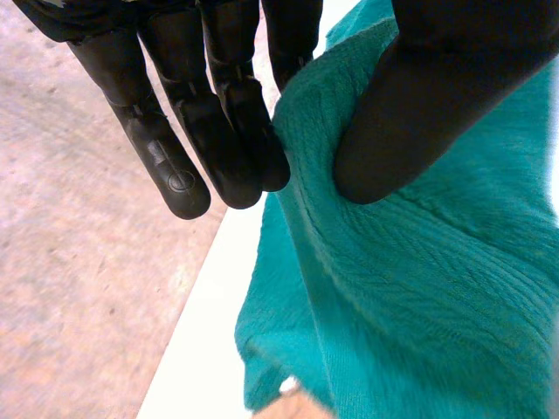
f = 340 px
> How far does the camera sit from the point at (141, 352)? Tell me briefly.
521 mm, roughly.
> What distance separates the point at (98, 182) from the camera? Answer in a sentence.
The camera is 516 mm from the point at (98, 182).
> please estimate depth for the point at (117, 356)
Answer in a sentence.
That's 504 mm.
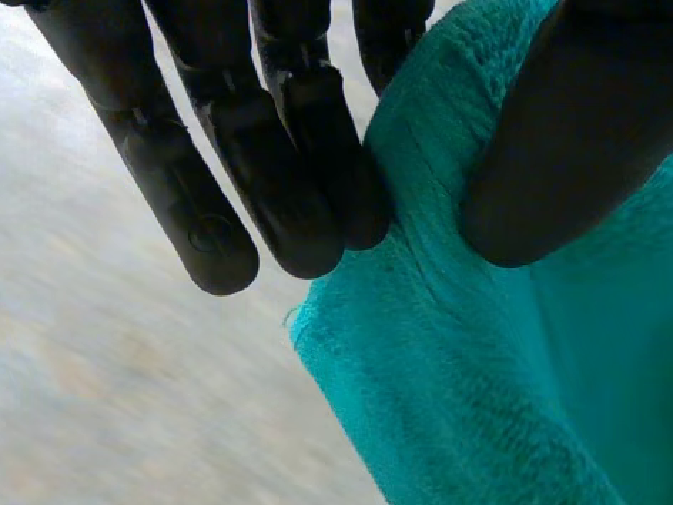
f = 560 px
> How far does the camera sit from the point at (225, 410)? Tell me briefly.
523 mm, roughly.
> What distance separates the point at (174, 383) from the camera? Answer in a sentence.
The camera is 527 mm from the point at (174, 383).
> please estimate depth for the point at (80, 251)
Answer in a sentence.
That's 557 mm.
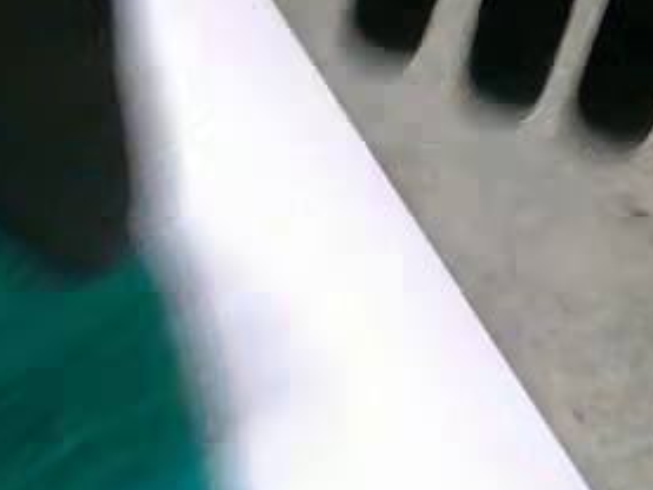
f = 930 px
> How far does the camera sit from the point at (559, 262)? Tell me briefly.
510 mm, roughly.
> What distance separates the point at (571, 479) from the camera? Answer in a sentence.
The camera is 499 mm from the point at (571, 479).
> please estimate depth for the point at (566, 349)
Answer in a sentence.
That's 518 mm.
